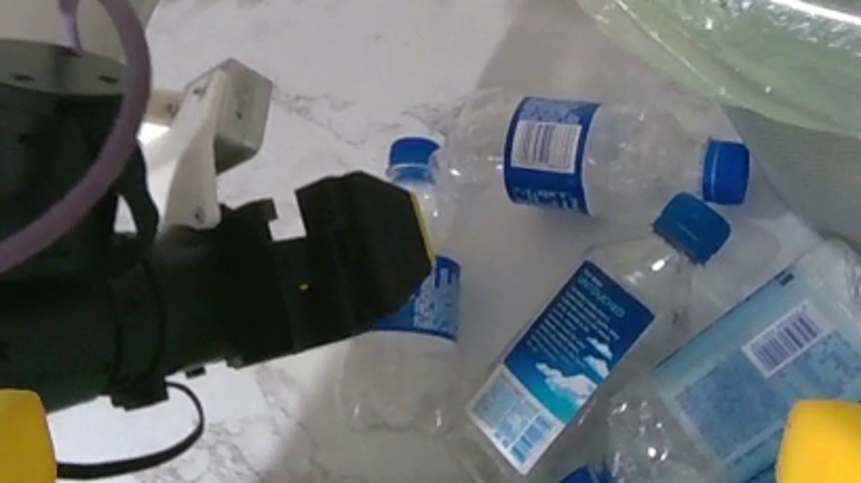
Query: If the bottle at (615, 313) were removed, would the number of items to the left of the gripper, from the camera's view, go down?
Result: no
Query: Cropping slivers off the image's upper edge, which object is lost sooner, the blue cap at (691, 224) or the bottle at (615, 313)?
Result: the blue cap
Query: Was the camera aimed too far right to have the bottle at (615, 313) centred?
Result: no
